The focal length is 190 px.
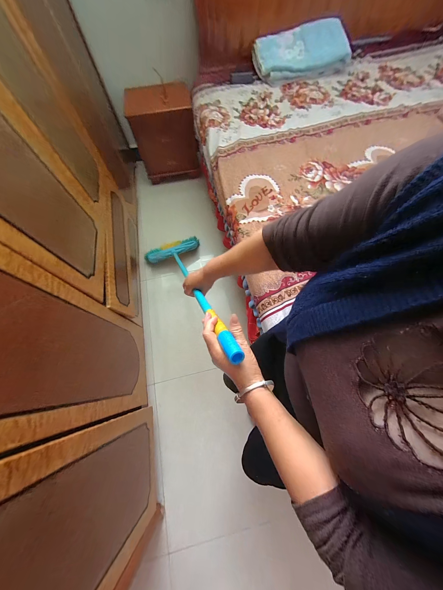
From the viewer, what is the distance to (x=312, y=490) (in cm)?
21.7

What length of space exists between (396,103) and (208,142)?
0.97 meters

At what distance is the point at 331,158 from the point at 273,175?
0.32 metres

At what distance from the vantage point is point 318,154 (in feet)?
2.88

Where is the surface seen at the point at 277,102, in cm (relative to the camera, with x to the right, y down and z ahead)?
(29.3, -100.7, 100.7)

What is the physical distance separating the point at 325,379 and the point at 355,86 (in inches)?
61.56

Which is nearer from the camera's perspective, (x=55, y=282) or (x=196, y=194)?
(x=55, y=282)

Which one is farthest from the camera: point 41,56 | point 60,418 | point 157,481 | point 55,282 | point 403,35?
point 403,35

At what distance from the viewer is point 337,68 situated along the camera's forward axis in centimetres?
104.6

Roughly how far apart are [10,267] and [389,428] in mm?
616

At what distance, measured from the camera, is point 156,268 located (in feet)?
3.94

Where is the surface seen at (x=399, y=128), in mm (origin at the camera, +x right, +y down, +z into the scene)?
(832, -780, 902)

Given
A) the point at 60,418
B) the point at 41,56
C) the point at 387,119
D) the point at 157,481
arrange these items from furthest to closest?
1. the point at 387,119
2. the point at 157,481
3. the point at 41,56
4. the point at 60,418

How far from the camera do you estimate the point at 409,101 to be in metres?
0.96

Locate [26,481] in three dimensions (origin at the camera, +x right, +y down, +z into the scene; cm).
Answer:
(-31.6, 30.3, 31.2)

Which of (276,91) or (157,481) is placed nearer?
(157,481)

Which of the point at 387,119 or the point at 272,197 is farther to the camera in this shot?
the point at 387,119

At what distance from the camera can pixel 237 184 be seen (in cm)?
82.2

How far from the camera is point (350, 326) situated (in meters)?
0.20

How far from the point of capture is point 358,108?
0.96m

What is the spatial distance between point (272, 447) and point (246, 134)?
46.09 inches

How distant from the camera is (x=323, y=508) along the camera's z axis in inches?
8.15

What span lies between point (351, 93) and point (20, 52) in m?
1.40
